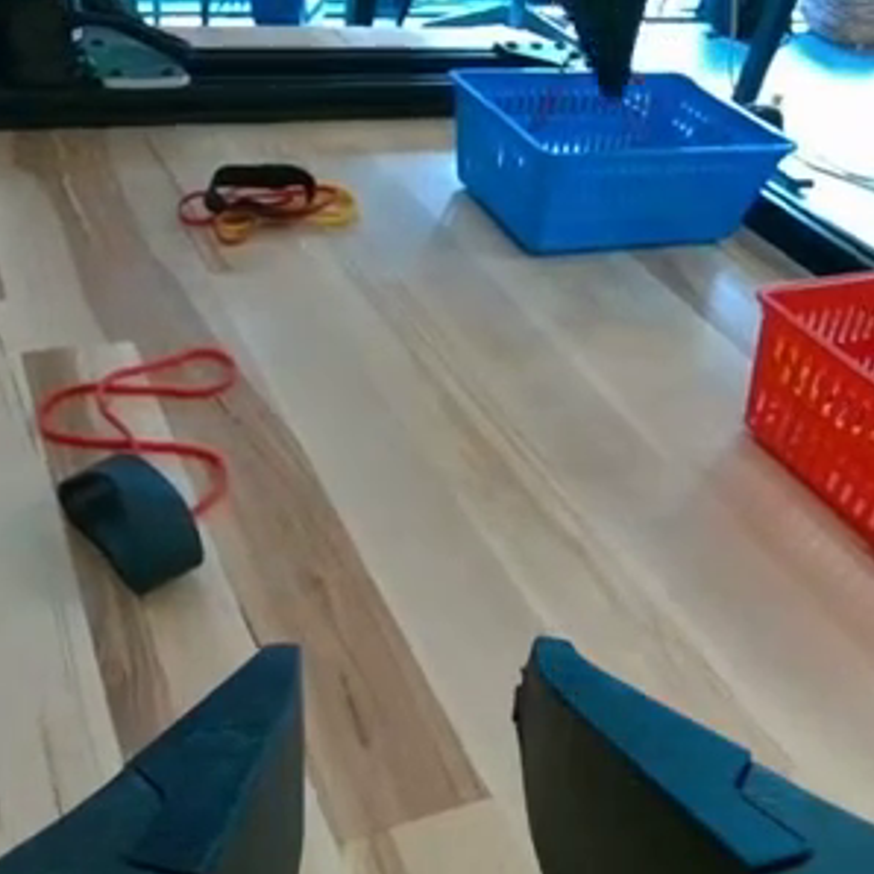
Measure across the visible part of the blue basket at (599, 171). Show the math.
Actual span ≈ 16.1 cm
Opposite edges: (458, 162), (775, 162)
Span in the image = 775 - 458 = 317 px
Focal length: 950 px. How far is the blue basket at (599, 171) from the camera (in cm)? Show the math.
Depth = focal length × actual span / span in the image = 950 × 16.1 / 317 = 48.2 cm
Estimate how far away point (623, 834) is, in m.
0.07
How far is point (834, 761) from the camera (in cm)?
26.9
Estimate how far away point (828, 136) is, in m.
3.35
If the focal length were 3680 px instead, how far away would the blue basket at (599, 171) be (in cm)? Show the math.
Depth = focal length × actual span / span in the image = 3680 × 16.1 / 317 = 186.9 cm
